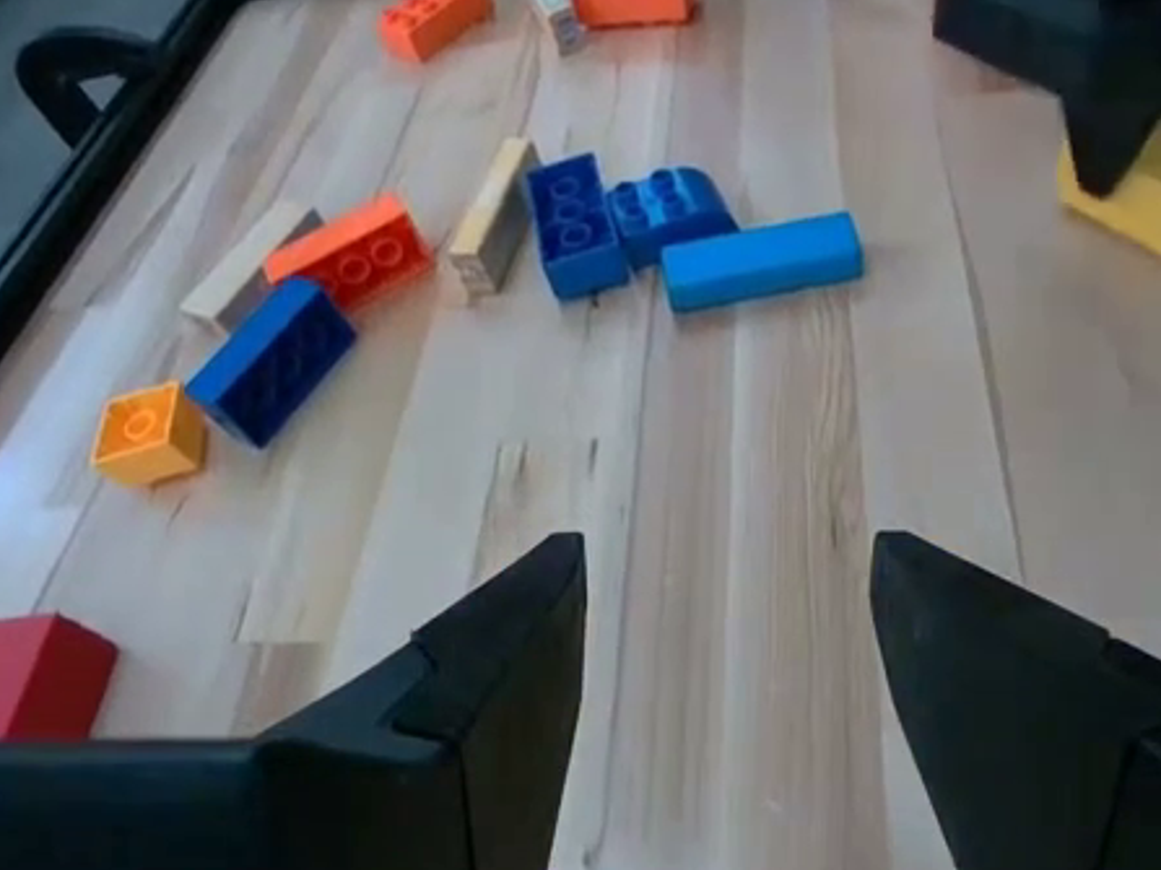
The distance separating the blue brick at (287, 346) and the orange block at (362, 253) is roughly five centimetres.
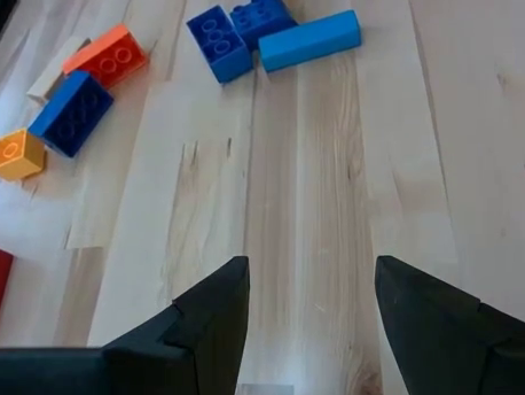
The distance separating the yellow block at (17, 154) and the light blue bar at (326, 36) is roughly twenty-six centimetres.
